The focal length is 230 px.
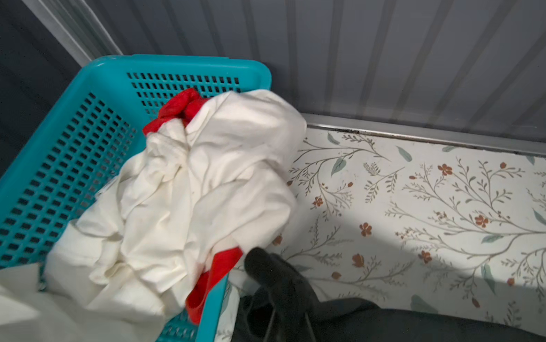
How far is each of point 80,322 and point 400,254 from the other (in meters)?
0.36

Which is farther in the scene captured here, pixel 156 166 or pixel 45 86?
pixel 45 86

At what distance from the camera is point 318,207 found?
0.32 metres

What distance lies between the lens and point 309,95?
0.40 metres

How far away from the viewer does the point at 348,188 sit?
324mm

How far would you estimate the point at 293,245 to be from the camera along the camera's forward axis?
0.973 ft

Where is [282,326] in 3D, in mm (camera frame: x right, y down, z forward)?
(3, 50, 77)

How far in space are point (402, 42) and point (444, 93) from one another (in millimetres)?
103

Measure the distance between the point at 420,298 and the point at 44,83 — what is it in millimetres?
566

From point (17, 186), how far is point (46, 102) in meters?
0.16

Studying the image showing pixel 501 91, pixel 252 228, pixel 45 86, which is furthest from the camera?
pixel 45 86

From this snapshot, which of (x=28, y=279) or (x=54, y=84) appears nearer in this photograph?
(x=28, y=279)

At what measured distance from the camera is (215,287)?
7.29 inches

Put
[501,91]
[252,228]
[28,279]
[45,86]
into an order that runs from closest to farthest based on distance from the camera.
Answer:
[252,228] < [28,279] < [501,91] < [45,86]

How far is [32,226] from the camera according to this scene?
275 millimetres

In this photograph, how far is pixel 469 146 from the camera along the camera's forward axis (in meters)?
0.34

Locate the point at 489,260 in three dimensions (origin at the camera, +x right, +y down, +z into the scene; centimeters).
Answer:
(25.8, 10.0, 25.7)

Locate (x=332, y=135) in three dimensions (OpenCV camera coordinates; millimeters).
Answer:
(96, -52, 371)

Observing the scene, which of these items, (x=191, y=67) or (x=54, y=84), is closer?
(x=191, y=67)

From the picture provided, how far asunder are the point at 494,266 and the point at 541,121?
0.22m

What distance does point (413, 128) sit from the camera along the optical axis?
37.2 centimetres

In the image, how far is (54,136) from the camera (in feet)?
0.98

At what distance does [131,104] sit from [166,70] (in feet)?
0.30
